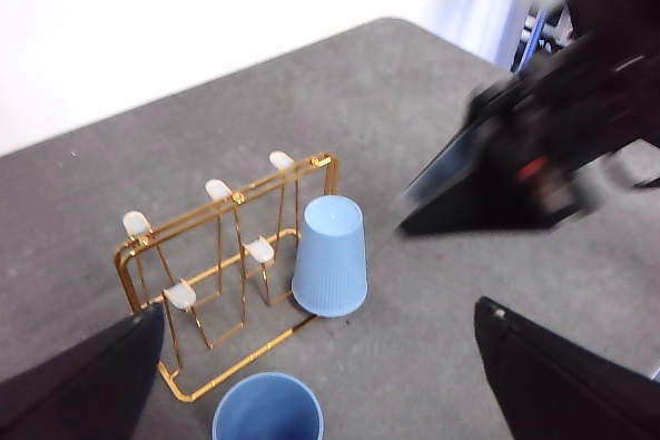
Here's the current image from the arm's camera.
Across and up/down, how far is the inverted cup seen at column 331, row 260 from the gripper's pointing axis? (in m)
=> Right by 0.011m, then down by 0.142m.
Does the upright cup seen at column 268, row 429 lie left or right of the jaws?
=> Left.
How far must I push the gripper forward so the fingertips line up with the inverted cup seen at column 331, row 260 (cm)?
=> ~32.9cm.
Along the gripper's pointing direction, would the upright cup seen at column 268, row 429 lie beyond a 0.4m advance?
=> Nope.
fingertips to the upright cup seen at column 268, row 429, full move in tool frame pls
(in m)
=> Left by 0.047m, then down by 0.273m, then forward by 0.249m.
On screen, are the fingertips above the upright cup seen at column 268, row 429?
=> Yep.
